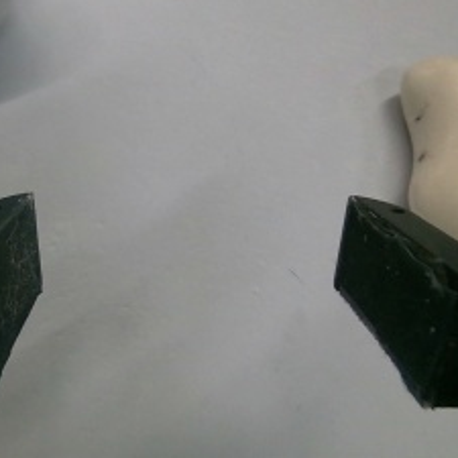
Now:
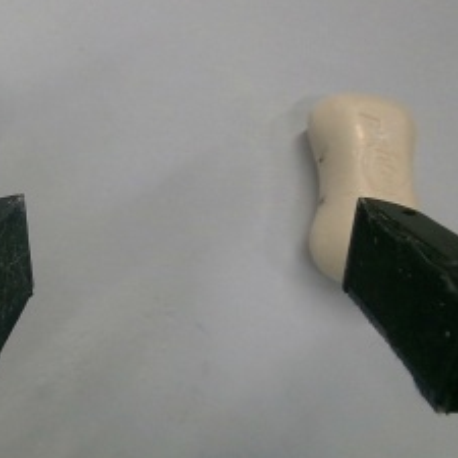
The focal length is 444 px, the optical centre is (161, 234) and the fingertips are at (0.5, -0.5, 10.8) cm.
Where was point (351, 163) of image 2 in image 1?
out of view
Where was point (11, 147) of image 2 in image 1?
[95, 74]
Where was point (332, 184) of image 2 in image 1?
[435, 139]
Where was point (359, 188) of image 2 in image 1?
out of view
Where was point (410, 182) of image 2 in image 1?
out of view
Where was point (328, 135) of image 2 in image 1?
[430, 92]
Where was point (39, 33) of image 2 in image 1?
out of view
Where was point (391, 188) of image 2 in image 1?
out of view
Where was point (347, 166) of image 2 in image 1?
[452, 123]
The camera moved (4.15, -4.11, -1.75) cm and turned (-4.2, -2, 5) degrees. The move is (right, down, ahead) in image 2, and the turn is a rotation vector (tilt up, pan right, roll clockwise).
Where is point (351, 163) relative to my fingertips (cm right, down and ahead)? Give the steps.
Match in image 1: out of view, so can't triangulate
Depth ~ 18.9 cm
Right of the camera = (x - centre x) * depth / focal length = (351 - 161) * 18.9 / 444 = 8.1 cm
Down from the camera = (y - centre y) * depth / focal length = (163 - 234) * 18.9 / 444 = -3.0 cm
Offset = (right, down, depth) - fingertips = (8.1, -3.0, 18.9) - (0.5, -0.5, 10.8) = (7.6, -2.5, 8.1) cm
Between the fingers? no
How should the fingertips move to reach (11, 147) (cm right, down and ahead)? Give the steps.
Match in image 1: (95, 74)
Lens distortion: small
Without the rotation = (95, 74) rotated by (4.2, 2, -5) degrees = (94, 43)
Parallax in y = 43 - 147 = -104 px
Pixels from centre = 43 - 234 = -191 px
Depth = (focal length * move down - pixels from centre * move ahead) / parallax = (444 * (-4.11) - (-191) * (-1.75)) / (-104) = (-1824.84 - 334.25) / (-104) = -2159.09 / (-104) = 20.8 cm
Right of the camera = (x - centre x) * depth / focal length = (11 - 161) * 20.8 / 444 = -7.0 cm
Down from the camera = (y - centre y) * depth / focal length = (147 - 234) * 20.8 / 444 = -4.1 cm
Offset = (right, down, depth) - fingertips = (-7.0, -4.1, 20.8) - (0.5, -0.5, 10.8) = (-7.5, -3.6, 10.0) cm
Between the fingers? no
